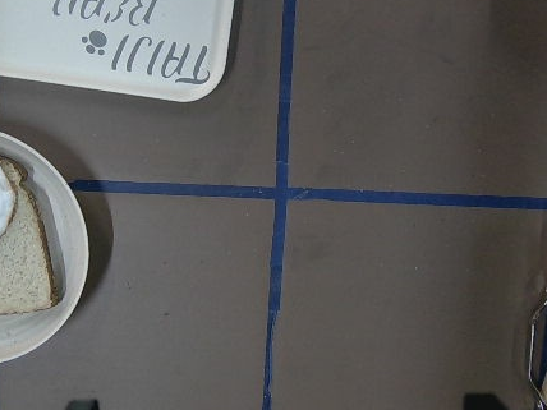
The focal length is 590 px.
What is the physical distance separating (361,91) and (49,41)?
259 mm

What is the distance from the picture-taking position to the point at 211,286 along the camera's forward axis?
19.99 inches

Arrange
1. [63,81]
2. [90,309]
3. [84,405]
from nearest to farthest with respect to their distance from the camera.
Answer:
[84,405]
[63,81]
[90,309]

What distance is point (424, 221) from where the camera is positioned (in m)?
0.507

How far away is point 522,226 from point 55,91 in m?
0.407

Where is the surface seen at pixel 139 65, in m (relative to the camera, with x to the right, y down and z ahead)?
(-0.110, -0.114, 0.477)

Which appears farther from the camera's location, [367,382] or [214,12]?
[367,382]

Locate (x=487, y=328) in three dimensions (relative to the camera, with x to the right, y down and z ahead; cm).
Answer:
(18.4, 10.7, 52.4)

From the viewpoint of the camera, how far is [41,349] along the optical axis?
0.510m

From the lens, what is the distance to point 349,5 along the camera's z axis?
478 mm

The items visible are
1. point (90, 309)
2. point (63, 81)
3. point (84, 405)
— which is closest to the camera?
point (84, 405)

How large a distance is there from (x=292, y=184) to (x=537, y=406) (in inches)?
11.37

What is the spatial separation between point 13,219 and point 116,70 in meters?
0.149

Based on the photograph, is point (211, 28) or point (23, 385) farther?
point (23, 385)

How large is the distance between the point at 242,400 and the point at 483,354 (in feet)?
0.702

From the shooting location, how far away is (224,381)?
0.520 m

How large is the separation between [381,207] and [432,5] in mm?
169

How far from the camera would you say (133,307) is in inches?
20.00

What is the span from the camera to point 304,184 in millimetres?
498

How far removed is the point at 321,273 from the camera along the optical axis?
0.510 m

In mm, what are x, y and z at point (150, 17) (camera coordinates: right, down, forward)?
(-100, -153, 472)

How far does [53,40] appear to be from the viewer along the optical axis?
47.1 cm
